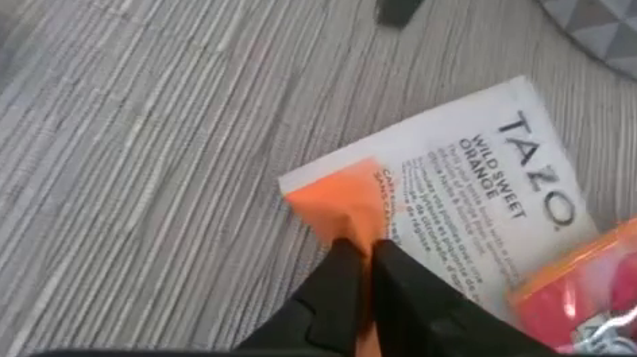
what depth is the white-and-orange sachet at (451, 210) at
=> approx. 11.8 cm
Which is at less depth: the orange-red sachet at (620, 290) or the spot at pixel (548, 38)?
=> the orange-red sachet at (620, 290)
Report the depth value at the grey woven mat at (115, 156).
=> approx. 10.9 cm
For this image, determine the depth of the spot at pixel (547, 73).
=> approx. 15.6 cm
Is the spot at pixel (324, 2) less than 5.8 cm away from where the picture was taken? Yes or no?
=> no
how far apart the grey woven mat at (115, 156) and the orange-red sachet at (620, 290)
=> approx. 13.3 cm
